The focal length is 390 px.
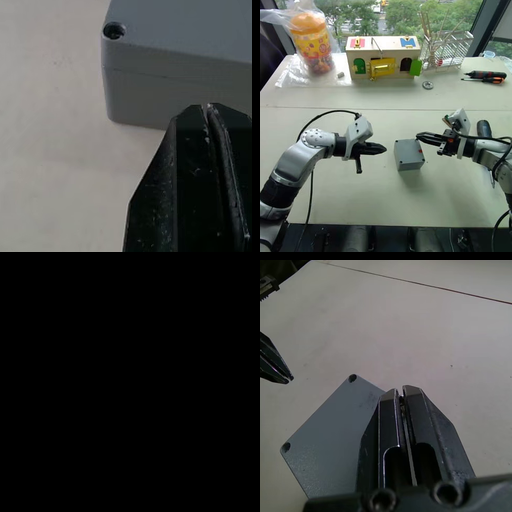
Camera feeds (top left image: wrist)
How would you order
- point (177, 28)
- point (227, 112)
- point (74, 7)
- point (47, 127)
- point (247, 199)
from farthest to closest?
point (74, 7) > point (47, 127) > point (177, 28) > point (227, 112) > point (247, 199)

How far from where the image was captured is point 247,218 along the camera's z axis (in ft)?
0.195

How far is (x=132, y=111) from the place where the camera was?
0.560ft

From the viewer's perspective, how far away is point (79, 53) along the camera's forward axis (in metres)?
0.202

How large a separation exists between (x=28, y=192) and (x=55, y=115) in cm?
3.7

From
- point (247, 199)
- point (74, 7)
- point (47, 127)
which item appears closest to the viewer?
point (247, 199)

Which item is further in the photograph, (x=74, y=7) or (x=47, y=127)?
(x=74, y=7)

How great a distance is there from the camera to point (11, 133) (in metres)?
0.181

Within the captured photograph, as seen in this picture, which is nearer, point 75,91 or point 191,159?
point 191,159

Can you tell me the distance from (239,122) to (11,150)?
0.124 m

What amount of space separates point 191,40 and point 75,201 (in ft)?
0.267

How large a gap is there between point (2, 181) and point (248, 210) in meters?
0.131

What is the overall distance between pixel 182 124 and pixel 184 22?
7.1 centimetres

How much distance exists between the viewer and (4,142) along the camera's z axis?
17.9 cm

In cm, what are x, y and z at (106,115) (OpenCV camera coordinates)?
(-0.9, -0.5, 18.5)

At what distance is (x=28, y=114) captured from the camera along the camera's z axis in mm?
185

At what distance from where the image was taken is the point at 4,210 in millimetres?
166

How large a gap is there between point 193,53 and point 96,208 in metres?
0.076

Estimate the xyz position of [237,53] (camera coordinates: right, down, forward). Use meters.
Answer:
(0.039, -0.025, 0.130)

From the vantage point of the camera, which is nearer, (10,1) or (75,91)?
(75,91)

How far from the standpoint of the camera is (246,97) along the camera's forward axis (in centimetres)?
14.5

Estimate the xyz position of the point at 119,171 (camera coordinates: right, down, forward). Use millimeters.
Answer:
(-2, 19, 172)

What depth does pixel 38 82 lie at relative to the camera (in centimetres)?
19.4
